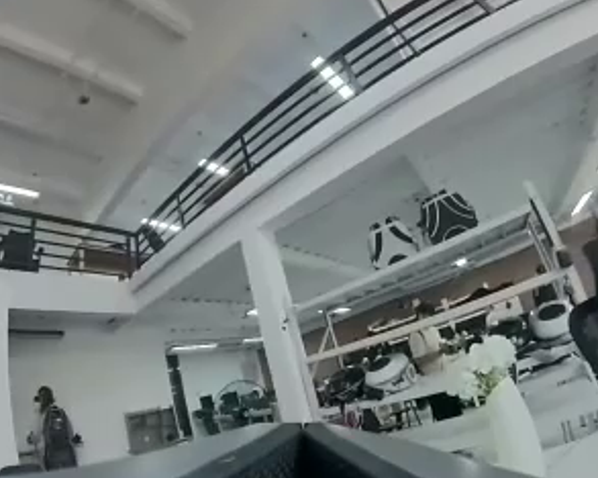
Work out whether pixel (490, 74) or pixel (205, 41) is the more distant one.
pixel (205, 41)

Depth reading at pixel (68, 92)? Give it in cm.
approx. 448 centimeters

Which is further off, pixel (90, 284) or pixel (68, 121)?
pixel (68, 121)

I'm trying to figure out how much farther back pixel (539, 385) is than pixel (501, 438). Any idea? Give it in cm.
approx. 129 centimeters

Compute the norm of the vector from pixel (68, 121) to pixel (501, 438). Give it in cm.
approx. 704 centimeters

